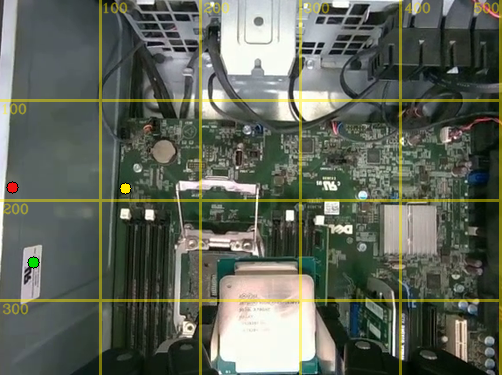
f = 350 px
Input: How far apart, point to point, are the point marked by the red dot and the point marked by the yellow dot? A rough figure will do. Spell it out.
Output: One hundred forty-two millimetres.
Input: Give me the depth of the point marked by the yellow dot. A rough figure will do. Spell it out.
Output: Three hundred millimetres.
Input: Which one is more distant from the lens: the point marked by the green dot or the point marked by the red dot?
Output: The point marked by the green dot.
